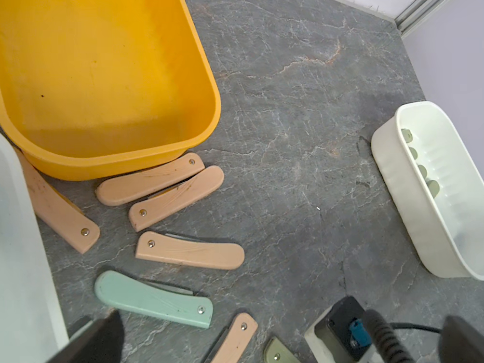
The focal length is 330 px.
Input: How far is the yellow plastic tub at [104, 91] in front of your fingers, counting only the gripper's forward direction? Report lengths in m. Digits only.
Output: 0.246
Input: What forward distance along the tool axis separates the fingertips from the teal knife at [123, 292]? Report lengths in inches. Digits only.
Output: 4.7
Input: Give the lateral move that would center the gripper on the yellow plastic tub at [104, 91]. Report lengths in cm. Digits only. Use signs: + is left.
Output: 16.2
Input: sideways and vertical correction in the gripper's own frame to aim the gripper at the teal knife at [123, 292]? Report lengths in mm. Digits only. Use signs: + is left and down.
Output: (116, 119)
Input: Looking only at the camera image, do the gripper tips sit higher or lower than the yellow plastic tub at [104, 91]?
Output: lower
